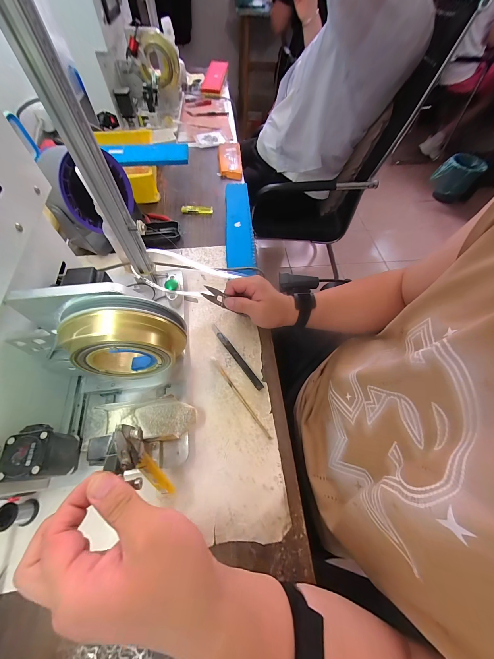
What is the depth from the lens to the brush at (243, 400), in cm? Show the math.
Edge pixels: (212, 358), (272, 439)
Physical size parallel to the image plane ≈ 16.2 cm
Size in the image = √((272 - 212)² + (439 - 358)²) = 101 px
Focal length ≈ 230 px
Depth = focal length × physical size / size in the image = 230 × 16.2 / 101 = 36.9 cm
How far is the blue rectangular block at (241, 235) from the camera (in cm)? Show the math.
Edge pixels: (241, 183), (242, 275)
Physical size parallel to the image plane ≈ 21.6 cm
Size in the image = √((242 - 241)² + (275 - 183)²) = 92 px
Depth = focal length × physical size / size in the image = 230 × 21.6 / 92 = 54.0 cm
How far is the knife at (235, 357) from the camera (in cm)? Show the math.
Edge pixels: (212, 325), (261, 389)
Physical size parallel to the image plane ≈ 13.9 cm
Size in the image = √((261 - 212)² + (389 - 325)²) = 81 px
Depth = focal length × physical size / size in the image = 230 × 13.9 / 81 = 39.5 cm
